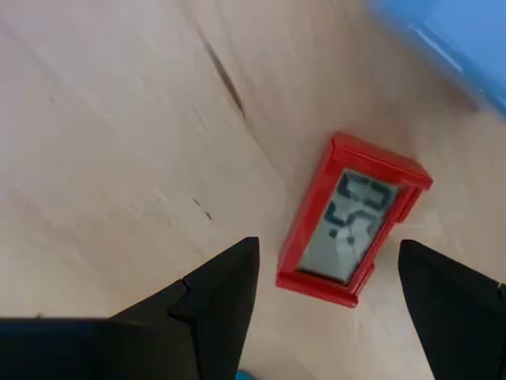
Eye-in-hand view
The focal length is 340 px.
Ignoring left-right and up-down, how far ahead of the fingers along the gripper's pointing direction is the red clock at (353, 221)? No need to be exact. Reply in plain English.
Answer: Along the tool axis, the red clock at (353, 221) sits beyond the tool tip by 0.02 metres.
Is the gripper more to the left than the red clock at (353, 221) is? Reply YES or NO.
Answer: YES
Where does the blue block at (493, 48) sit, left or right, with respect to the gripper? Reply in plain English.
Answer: To bring the tool in line with the blue block at (493, 48), nudge it right.
